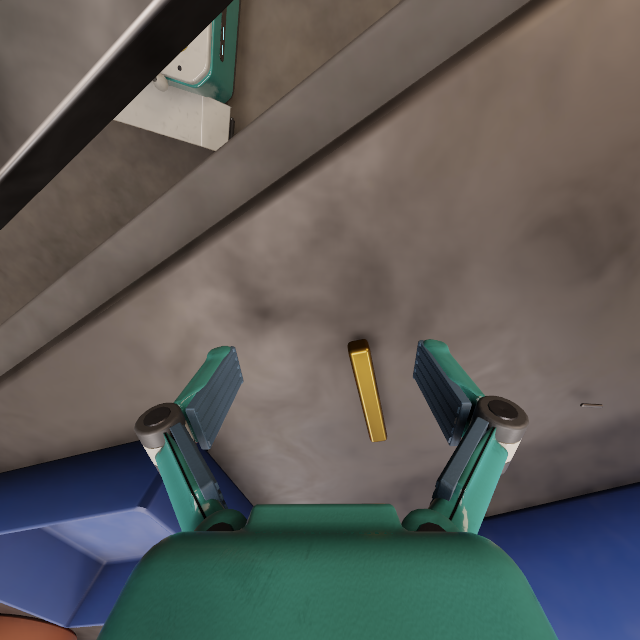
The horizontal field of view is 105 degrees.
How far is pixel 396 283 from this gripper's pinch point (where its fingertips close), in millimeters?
62

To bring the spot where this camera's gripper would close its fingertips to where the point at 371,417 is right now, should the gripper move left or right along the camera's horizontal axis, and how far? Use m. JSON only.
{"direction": "right", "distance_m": 0.034}

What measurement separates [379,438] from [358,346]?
84 mm

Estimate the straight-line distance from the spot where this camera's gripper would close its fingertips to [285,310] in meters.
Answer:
0.043

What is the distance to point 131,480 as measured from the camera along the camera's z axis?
6.88 inches

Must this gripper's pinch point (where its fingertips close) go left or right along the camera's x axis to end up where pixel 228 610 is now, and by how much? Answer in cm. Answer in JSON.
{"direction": "left", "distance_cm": 1.7}

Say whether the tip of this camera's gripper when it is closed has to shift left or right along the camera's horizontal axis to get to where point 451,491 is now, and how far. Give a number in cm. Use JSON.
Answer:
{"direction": "right", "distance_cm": 3.1}

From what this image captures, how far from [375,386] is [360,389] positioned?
0.034 feet

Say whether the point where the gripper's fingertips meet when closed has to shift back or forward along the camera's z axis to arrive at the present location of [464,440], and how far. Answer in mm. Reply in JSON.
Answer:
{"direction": "back", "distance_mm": 60}

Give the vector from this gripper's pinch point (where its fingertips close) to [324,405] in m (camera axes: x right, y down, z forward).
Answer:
(0.000, 0.045, 0.057)

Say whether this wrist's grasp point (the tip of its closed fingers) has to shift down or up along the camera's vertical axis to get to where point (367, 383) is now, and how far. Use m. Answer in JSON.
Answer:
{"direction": "down", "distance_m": 0.020}

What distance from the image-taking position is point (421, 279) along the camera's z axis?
0.469ft

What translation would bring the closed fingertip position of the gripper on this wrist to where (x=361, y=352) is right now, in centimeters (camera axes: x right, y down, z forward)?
(2.2, -0.2, 1.7)

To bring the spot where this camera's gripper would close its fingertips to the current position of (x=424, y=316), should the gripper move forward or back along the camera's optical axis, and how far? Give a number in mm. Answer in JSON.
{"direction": "forward", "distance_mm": 20}

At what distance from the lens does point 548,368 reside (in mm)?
170

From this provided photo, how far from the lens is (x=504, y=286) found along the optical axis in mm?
144

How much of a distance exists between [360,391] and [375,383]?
0.012m

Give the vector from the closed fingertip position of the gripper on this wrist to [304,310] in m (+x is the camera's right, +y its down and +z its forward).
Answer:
(-0.013, -0.028, 0.019)

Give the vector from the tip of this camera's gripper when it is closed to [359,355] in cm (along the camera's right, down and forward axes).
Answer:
(2.1, 0.0, 1.7)

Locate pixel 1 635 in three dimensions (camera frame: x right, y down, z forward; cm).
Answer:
(-56.8, 56.3, 43.3)
